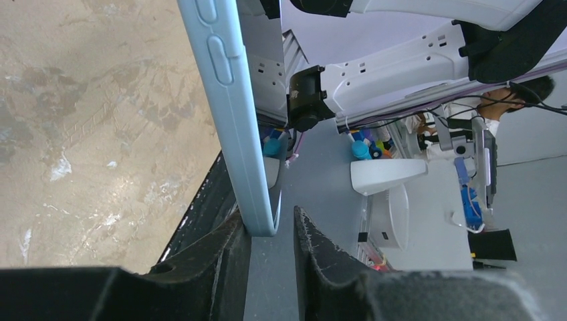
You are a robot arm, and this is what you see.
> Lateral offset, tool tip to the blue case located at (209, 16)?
Left 0.4 in
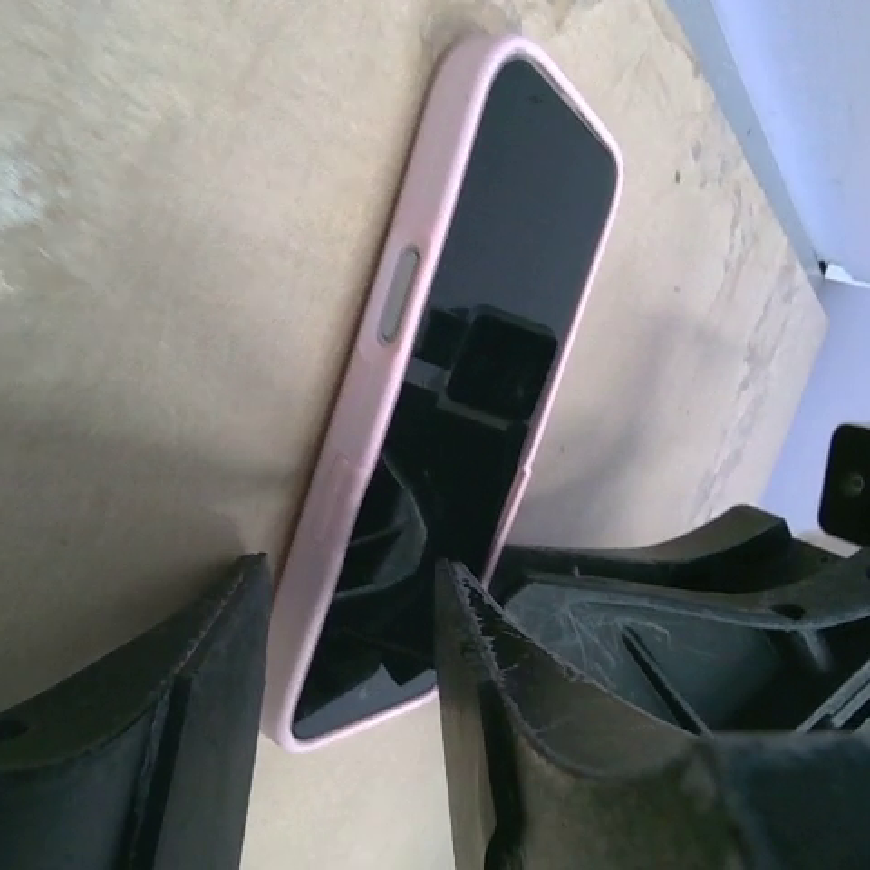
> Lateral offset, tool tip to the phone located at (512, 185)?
Right 1.3 in
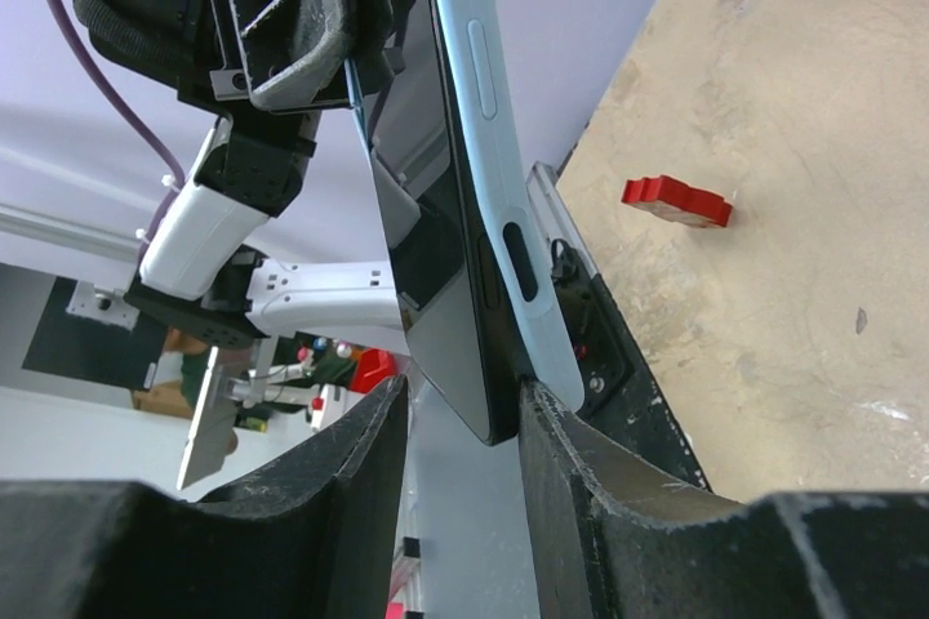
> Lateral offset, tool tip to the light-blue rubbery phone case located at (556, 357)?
Right 1.1 in
